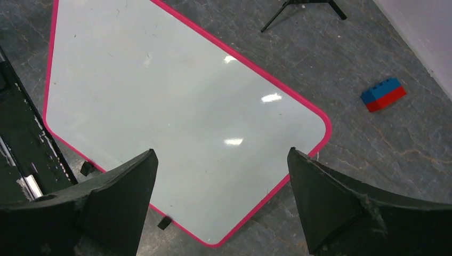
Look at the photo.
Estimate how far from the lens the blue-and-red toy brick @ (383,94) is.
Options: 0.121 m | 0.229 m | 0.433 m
0.433 m
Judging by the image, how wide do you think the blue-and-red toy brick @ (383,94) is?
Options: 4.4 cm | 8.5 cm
4.4 cm
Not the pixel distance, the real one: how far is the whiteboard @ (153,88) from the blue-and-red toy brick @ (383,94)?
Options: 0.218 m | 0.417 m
0.417 m
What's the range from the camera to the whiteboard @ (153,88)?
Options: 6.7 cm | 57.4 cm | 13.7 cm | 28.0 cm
28.0 cm
